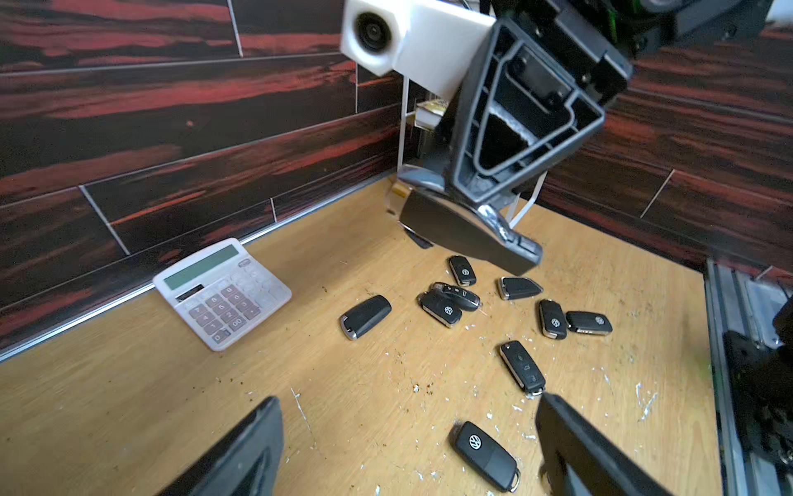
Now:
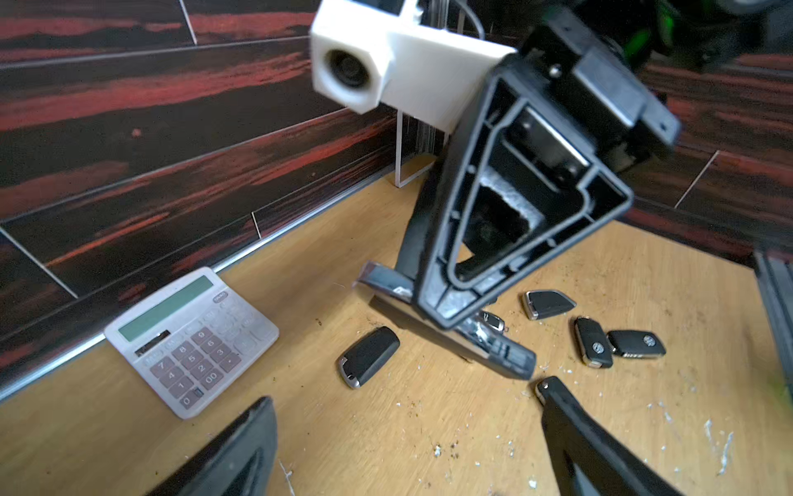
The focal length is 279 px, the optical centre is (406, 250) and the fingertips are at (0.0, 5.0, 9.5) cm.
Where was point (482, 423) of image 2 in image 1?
[454, 371]
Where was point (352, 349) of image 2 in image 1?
[351, 310]
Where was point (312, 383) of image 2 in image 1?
[317, 334]
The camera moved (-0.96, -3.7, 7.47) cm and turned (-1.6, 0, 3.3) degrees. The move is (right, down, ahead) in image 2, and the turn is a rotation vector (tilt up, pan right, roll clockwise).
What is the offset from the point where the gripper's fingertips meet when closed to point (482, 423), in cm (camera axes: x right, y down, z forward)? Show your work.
In image 1: (454, 371)
Lens distortion: small
Corrected for the turn = (454, 371) rotated by (1.6, 0, -3.3) degrees = (460, 359)
Shift in y = 359 - 423 = -64 px
Pixels from centre = 359 - 250 = 109 px
Depth = (focal length * move down - pixels from centre * move ahead) / shift = (279 * (-3.7) - 109 * 7.47) / (-64) = (-1032.3 - 814.23) / (-64) = -1846.53 / (-64) = 28.9 cm
Right of the camera ≈ 7.9 cm
Down from the camera ≈ 16.8 cm
From the fingertips = (right, down, depth) - fingertips = (7.9, 16.8, 28.9) - (0.0, 5.0, 9.5) = (7.9, 11.8, 19.4) cm
Between the fingers? no
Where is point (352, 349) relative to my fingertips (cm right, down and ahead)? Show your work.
In image 1: (351, 310)
Lens distortion: small
Corrected for the turn = (351, 310) rotated by (1.6, 0, -3.3) degrees = (355, 305)
Shift in y = 305 - 349 = -44 px
Pixels from centre = 305 - 250 = 55 px
Depth = (focal length * move down - pixels from centre * move ahead) / shift = (279 * (-3.7) - 55 * 7.47) / (-44) = (-1032.3 - 410.85) / (-44) = -1443.15 / (-44) = 32.8 cm
Right of the camera ≈ -6.3 cm
Down from the camera ≈ 10.9 cm
From the fingertips = (right, down, depth) - fingertips = (-6.3, 10.9, 32.8) - (0.0, 5.0, 9.5) = (-6.3, 5.9, 23.3) cm
Between the fingers? no
